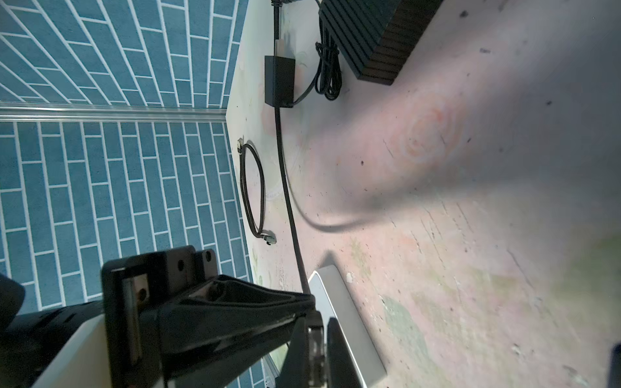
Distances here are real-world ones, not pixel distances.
1. Can you measure point (366,351) to point (555,215)? Roughly is fine.
approx 17 cm
2. What's the range from the camera to point (562,145)? Roughly is fine.
8 cm.
3. What's the camera's distance to point (393,232)? Roughly is fine.
That's 16 cm.
4. If you stretched a string from point (553,320) straight to point (562,145), how long would it be? Roughly is fine.
Roughly 7 cm.
5. For this image, is point (366,351) less than 30 cm away from the camera? Answer yes or no.
yes
